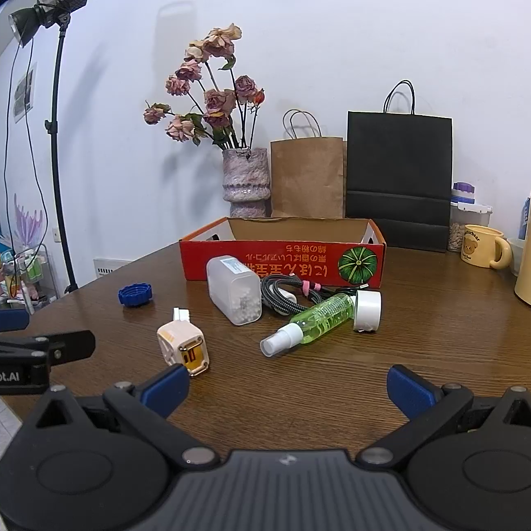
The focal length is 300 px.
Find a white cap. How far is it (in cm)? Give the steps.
Pixel: (368, 310)
Endpoints: (365, 332), (369, 290)
Size in pixels = √((369 - 365)² + (332 - 290)²) = 42 px
True size ≈ 4.7 cm
Depth = focal length · true size / size in pixels = 300 · 4.7 / 42 = 33.6 cm
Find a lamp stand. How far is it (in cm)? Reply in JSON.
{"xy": [55, 156], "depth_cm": 69.8}
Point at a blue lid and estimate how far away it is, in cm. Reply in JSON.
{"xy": [135, 295], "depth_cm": 42.4}
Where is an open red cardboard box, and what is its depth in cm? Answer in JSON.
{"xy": [284, 261], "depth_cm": 47.1}
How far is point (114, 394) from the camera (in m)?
0.076
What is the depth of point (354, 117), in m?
0.633
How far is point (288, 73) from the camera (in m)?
0.717
